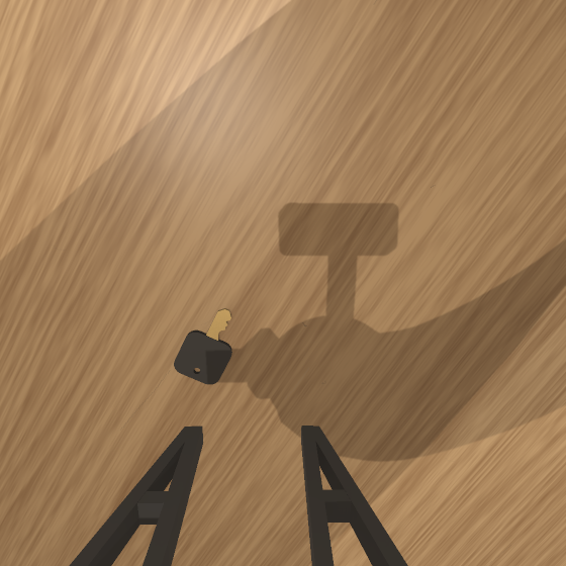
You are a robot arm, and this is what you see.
In this image, the depth of the key at (205, 352) is roughly 229 mm.
The distance from the camera to the spot at pixel (443, 488) is 267 mm.
The camera is separated from the spot at pixel (538, 504) by 273 mm.
From the viewpoint of this photo, the spot at pixel (445, 108) is 201 mm away.
Comparing how far the spot at pixel (165, 17) and the spot at pixel (434, 476) are from the camera, the nearer is the spot at pixel (165, 17).
In this image, the depth of the spot at pixel (153, 139) is roughly 200 mm.
The real-world distance between the spot at pixel (469, 326) and the key at (205, 352) is approximately 151 mm.
